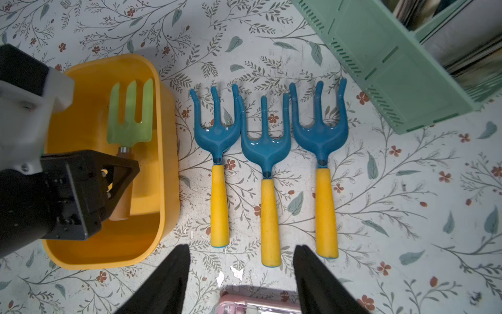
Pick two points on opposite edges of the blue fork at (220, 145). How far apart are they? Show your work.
Real size ≈ 19.8 cm
Edges: (214, 87), (229, 231)
Size in pixels = √((229 - 214)² + (231 - 87)²) = 145 px
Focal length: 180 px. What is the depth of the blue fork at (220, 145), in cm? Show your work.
Distance from the camera = focal length × real size / size in pixels = 180 × 19.8 / 145 = 24.6 cm
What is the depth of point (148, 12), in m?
0.328
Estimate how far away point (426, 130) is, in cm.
24.0
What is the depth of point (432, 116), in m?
0.189
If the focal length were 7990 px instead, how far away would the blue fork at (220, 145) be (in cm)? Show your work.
Distance from the camera = focal length × real size / size in pixels = 7990 × 19.8 / 145 = 1091.0 cm
